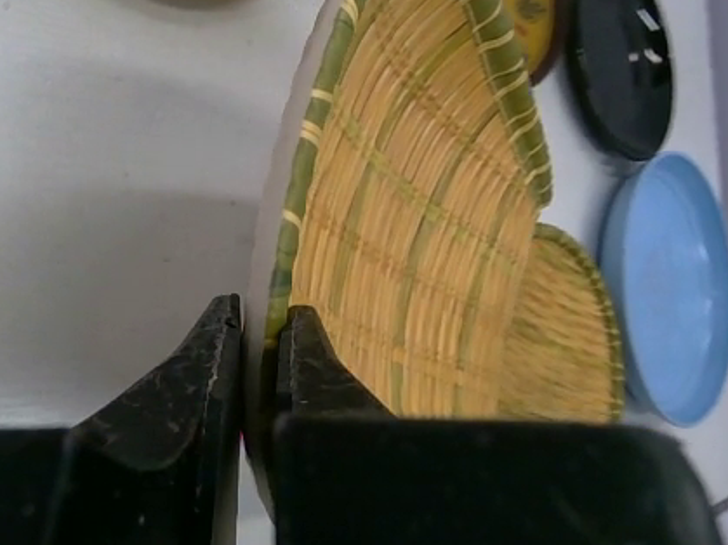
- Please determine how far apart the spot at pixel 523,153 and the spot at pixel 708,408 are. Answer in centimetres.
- Estimated: 35.7 centimetres.
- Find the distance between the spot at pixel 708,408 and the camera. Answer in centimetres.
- It's roughly 54.5 centimetres from the lens.
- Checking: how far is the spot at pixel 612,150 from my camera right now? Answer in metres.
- Looks like 0.487 metres.
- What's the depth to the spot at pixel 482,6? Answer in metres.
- About 0.226 metres.
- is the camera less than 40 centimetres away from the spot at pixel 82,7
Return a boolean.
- True
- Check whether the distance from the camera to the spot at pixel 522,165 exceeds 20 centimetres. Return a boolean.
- True
